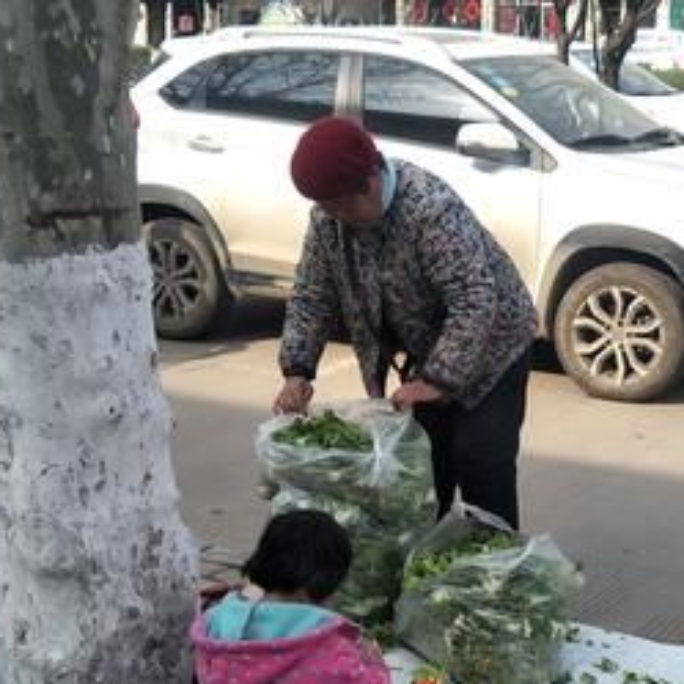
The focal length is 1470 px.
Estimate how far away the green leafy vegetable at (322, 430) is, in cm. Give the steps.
Edges: (272, 434), (371, 446)
Real span ~ 29.4 cm
Apparent span = sqrt((371 - 272)**2 + (446 - 434)**2) = 100 px
Distance from the camera = focal length * real span / apparent span = 1470 * 29.4 / 100 = 432.2 cm
